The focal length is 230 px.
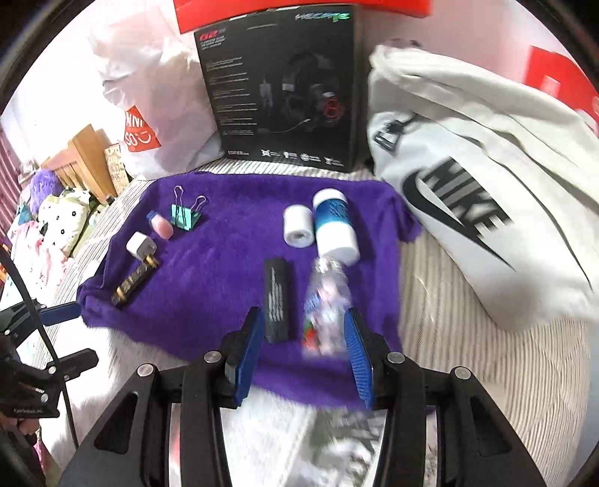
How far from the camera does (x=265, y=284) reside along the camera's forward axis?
0.663 ft

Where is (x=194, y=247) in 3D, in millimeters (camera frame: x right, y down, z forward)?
(-128, -8, 246)

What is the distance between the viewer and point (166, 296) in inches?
8.33

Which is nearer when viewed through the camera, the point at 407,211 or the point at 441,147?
the point at 441,147

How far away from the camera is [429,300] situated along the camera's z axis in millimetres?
198

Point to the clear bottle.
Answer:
(325, 307)

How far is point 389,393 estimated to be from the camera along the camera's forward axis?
0.063m

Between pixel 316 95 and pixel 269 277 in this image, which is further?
pixel 316 95

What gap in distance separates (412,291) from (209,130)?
367 mm

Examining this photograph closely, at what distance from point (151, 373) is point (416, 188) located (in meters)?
0.254

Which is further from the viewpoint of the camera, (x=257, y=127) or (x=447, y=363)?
(x=257, y=127)

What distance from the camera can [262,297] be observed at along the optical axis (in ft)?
0.676

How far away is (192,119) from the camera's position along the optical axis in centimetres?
27.5

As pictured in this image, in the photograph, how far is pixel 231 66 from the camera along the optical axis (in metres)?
0.213

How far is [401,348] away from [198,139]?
1.265ft

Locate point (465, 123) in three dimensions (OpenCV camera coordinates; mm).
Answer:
(157, -128, 156)

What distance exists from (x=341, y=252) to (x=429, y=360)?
4.98 inches

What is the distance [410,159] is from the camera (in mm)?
210
